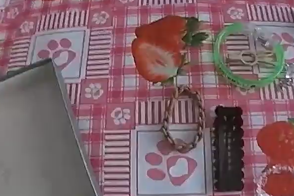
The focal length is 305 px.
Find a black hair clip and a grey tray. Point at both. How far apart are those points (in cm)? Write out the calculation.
Black hair clip: at (227, 149), depth ~ 28.4 cm
Grey tray: at (4, 187), depth ~ 27.9 cm
Gap in the image plane ~ 22.8 cm
Depth gap = 28.4 - 27.9 = 0.5 cm
Straight-line distance = sqrt(gap in the image plane**2 + depth gap**2) = sqrt(22.8**2 + 0.5**2) = 22.8 cm
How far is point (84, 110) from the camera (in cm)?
30.6
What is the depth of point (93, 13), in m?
0.34
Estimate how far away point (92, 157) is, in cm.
29.1
